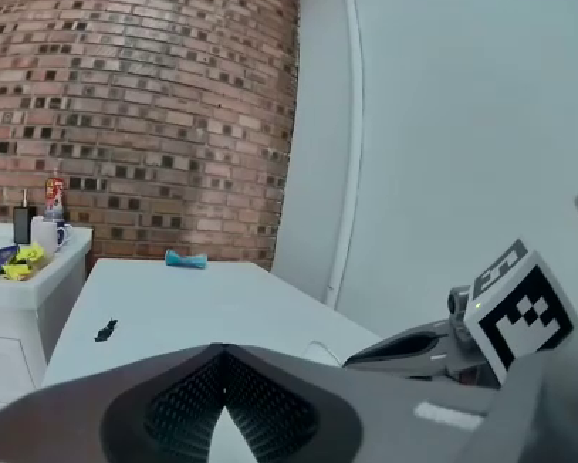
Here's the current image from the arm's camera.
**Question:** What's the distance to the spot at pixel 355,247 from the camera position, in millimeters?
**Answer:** approx. 751 millimeters

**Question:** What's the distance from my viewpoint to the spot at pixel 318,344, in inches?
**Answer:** approx. 15.2 inches

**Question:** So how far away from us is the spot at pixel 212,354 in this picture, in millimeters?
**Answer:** approx. 87 millimeters

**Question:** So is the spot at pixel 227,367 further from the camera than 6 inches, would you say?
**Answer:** no

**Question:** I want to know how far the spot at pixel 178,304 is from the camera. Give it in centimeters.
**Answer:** approx. 39.6 centimeters

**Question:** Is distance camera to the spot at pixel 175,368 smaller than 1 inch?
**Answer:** no

